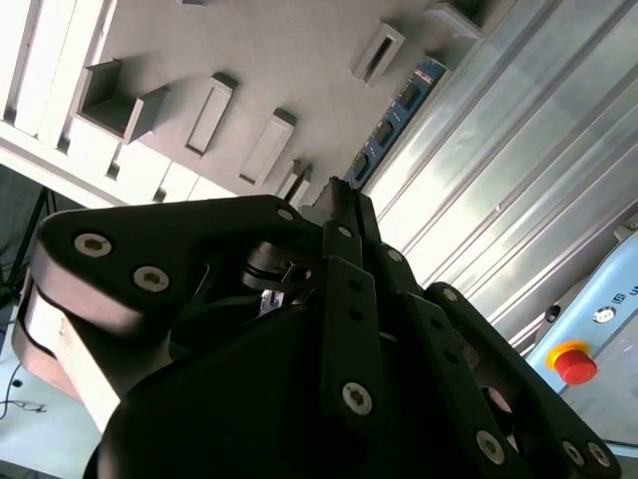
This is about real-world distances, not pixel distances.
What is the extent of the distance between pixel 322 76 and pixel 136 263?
224mm

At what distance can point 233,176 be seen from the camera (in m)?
0.30

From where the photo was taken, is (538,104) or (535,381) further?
(538,104)

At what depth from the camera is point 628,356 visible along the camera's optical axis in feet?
1.16

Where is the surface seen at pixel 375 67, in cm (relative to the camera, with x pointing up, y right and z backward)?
(10.4, 3.6, -24.3)

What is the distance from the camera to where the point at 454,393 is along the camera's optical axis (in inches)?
3.00

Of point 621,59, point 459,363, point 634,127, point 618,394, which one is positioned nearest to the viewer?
point 459,363

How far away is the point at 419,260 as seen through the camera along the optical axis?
1.134 ft

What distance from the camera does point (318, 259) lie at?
11.0 centimetres

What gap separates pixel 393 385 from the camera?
83 millimetres

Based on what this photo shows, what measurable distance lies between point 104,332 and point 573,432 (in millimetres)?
103

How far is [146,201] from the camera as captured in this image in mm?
325

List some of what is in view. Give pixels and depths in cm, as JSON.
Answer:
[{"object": "red button", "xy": [575, 362], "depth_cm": 31.9}]

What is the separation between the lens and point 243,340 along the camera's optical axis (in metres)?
0.08

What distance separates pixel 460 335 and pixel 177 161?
0.25 meters

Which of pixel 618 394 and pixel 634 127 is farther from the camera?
pixel 618 394

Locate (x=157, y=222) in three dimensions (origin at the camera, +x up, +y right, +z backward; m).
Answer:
(0.003, -0.036, -0.089)

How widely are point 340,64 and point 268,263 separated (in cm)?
19.5
